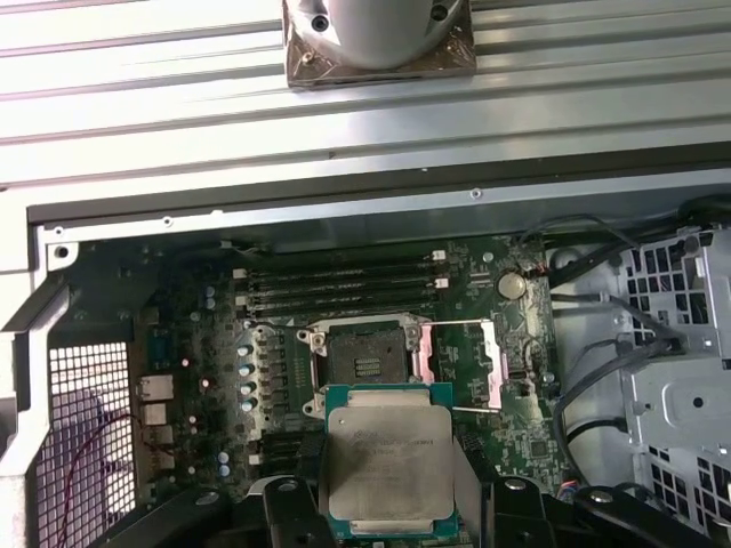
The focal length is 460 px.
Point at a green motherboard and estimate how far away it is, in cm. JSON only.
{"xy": [230, 320], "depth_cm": 34.7}
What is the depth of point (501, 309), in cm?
34.3
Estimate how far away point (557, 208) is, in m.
0.28
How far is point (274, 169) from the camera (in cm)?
37.9
